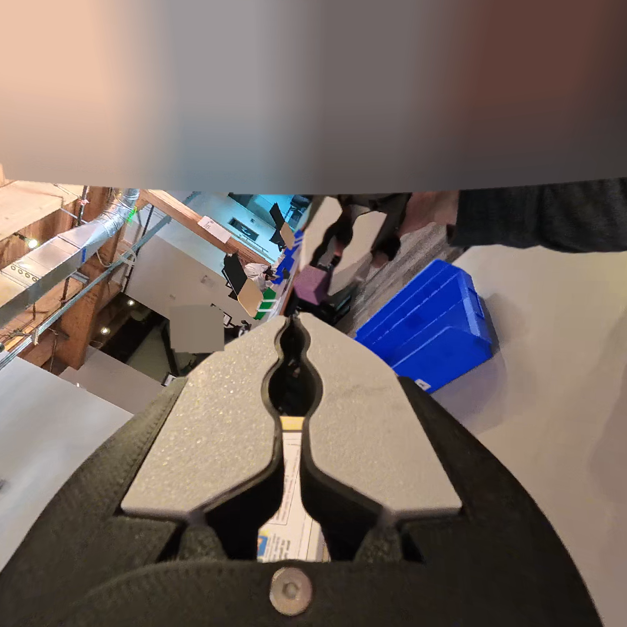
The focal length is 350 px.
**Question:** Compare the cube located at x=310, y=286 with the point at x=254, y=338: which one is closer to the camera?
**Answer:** The point at x=254, y=338.

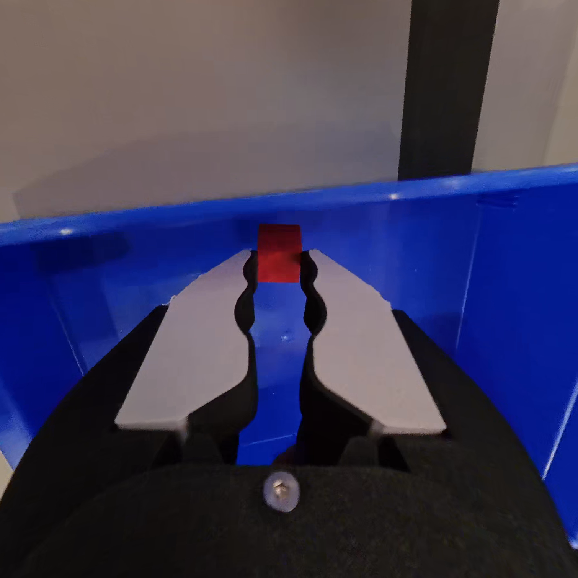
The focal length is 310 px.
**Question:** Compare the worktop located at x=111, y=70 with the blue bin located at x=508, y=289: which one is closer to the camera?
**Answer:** The worktop.

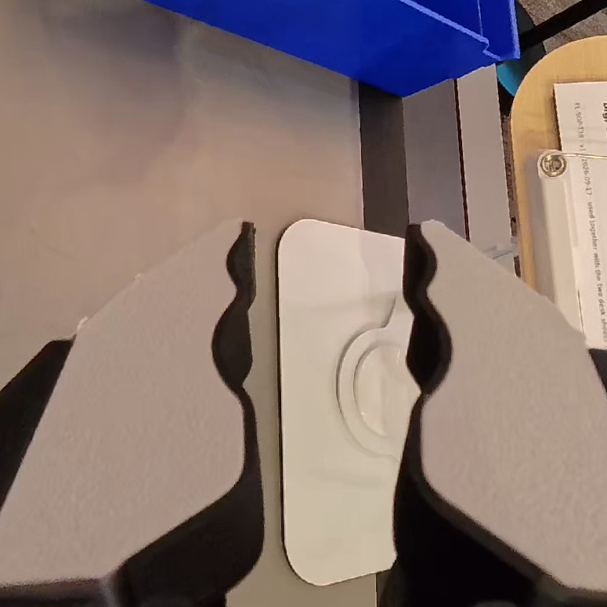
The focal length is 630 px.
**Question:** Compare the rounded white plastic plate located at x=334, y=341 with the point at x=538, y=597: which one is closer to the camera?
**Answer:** The point at x=538, y=597.

